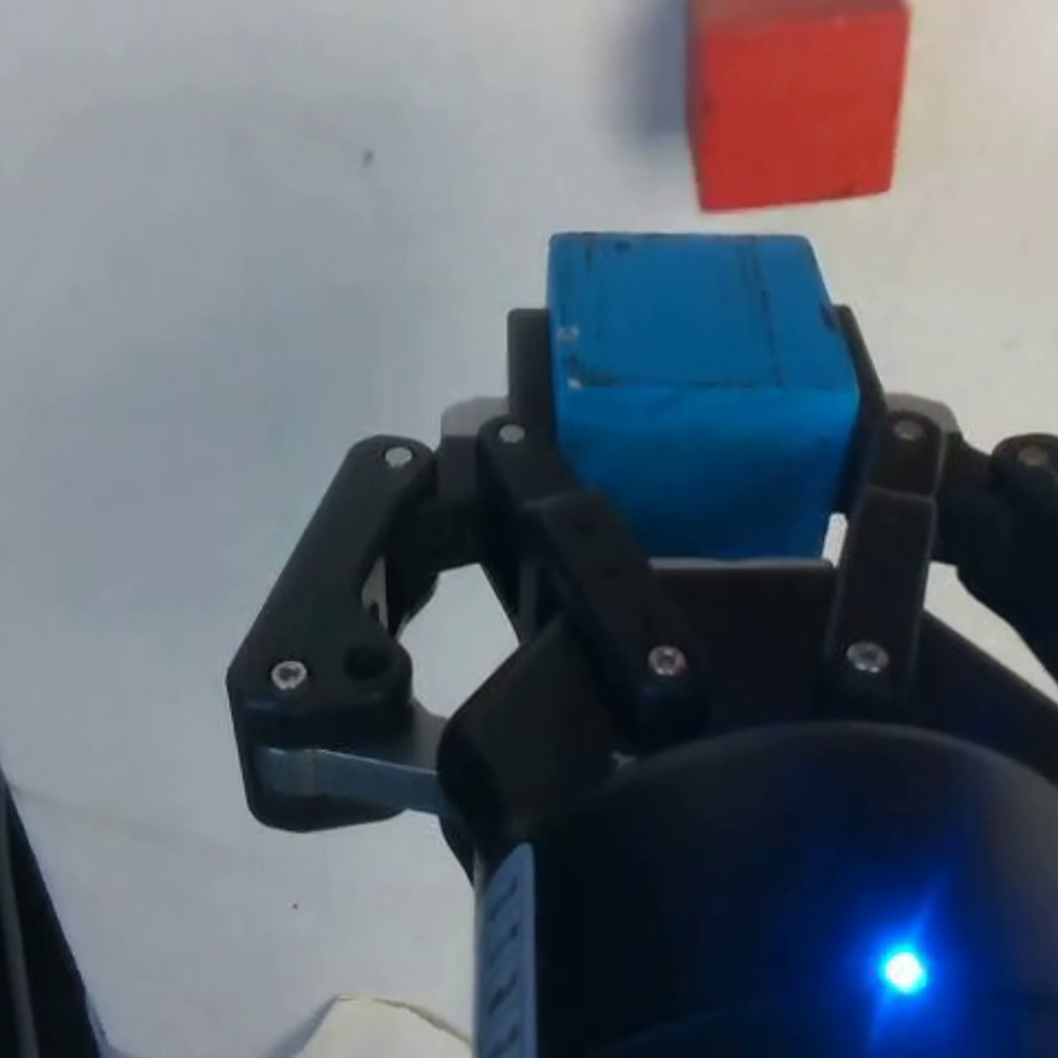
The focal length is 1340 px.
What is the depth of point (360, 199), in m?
0.410
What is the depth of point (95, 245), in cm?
42.3
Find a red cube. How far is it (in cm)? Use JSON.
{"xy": [792, 78], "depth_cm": 33.0}
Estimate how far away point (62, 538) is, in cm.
50.9
